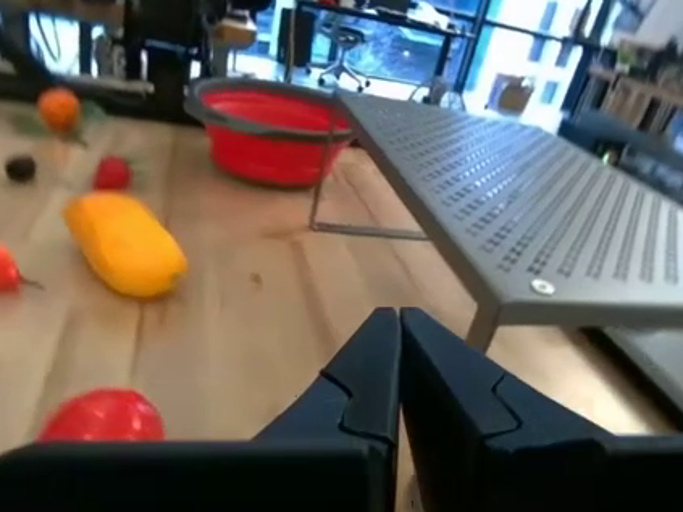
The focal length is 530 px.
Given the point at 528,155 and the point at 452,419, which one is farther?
the point at 528,155

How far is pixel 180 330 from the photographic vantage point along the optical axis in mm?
353

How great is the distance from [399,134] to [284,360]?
6.92 inches

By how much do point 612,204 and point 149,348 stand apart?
0.310m

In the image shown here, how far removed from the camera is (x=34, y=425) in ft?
0.881

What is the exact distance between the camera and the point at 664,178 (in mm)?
3418

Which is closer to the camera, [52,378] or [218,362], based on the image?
[52,378]

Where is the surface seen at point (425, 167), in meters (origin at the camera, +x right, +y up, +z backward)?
(0.052, 0.055, -0.321)

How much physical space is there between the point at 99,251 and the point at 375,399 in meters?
0.339

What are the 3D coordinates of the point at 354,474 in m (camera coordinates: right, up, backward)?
(0.001, -0.014, -0.035)

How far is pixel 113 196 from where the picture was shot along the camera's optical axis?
0.401 m

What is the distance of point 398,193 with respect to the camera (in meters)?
0.301

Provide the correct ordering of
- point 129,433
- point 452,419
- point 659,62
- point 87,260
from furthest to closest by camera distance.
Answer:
1. point 659,62
2. point 87,260
3. point 129,433
4. point 452,419

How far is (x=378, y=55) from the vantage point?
174.53 inches

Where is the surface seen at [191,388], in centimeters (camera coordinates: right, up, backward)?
(-8.8, -7.7, -31.1)

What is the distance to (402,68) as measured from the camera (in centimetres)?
446.4

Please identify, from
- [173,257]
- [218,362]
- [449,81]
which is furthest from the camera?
[449,81]

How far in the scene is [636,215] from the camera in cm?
32.4

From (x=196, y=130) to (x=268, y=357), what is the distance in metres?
0.452

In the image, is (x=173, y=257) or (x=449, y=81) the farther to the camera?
(x=449, y=81)

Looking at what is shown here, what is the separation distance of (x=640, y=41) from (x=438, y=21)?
59.81 inches

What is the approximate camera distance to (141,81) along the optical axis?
73.4 centimetres

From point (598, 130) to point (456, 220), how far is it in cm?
369.1
